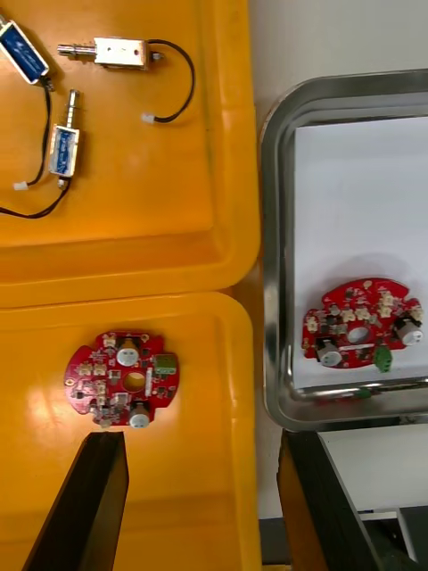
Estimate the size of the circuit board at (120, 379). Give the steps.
Actual size ≈ 9.1 cm
Edge pixels: (64, 379), (178, 379)
Size in pixels = 178 − 64 = 114 px
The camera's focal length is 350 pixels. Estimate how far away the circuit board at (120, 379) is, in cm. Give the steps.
Depth = focal length × actual size / size in pixels = 350 × 9.1 / 114 = 27.9 cm
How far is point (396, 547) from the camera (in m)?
0.578
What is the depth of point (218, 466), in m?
0.335
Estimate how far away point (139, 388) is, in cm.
29.3
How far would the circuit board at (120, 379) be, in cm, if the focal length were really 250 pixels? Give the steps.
Depth = focal length × actual size / size in pixels = 250 × 9.1 / 114 = 20.0 cm
